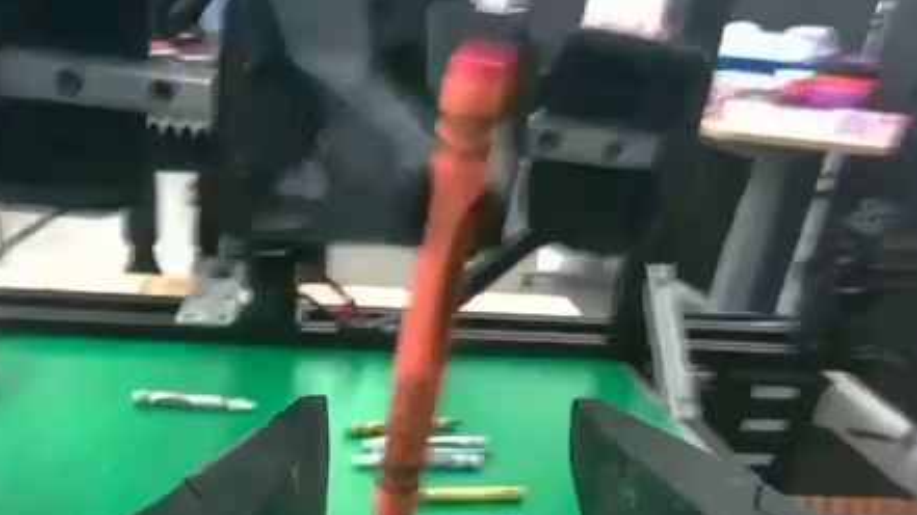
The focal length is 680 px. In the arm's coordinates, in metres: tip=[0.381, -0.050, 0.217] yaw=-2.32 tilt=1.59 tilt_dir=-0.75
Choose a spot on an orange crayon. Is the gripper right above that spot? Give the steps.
Orange crayon: at (435, 285)
Spot straight below the gripper: (452, 426)
Gap right in the image ≈ -0.006 m
Gap up in the image ≈ 0.000 m
Image right, in the arm's axes = (cos(yaw), sin(yaw)) = (cos(-2.32), sin(-2.32)) = (-0.681, -0.732)
Image up, in the arm's axes = (-sin(yaw), cos(yaw)) = (0.732, -0.681)
Move = gap right × image right + gap up × image up = -0.006 × (-0.681, -0.732) + 0.000 × (0.732, -0.681) = (0.004, 0.004) m
Target = tip + move = (0.381, -0.050) + (0.004, 0.004) = (0.385, -0.046) m
Length of the move = √(0.004² + 0.004²) = 0.006 m
Lined up (within 0.02 m)? 0.006 < 0.02, so yes
